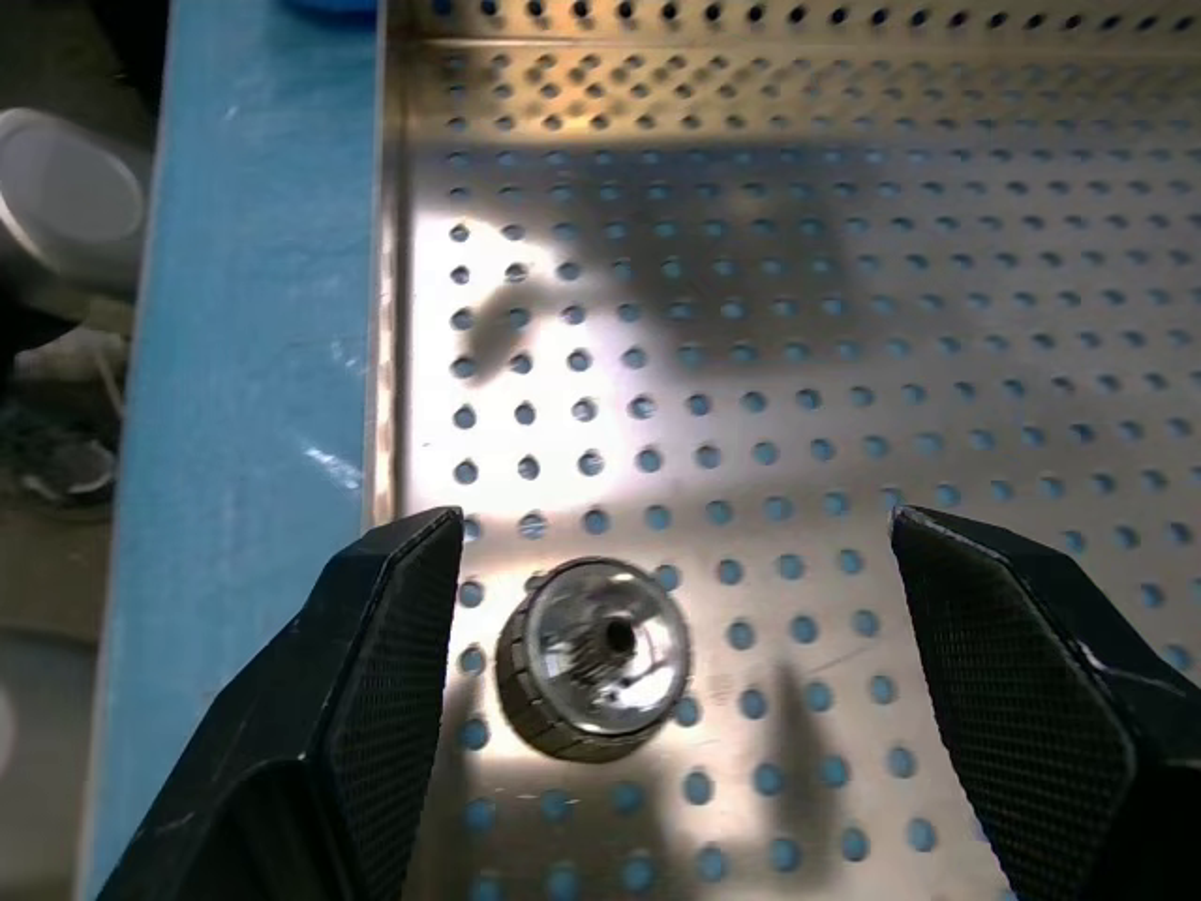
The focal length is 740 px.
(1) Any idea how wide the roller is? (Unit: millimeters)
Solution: The span of the roller from edge to edge is 33 mm.
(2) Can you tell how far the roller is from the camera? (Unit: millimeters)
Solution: Relative to the camera, the roller sits at a depth of 130 mm.
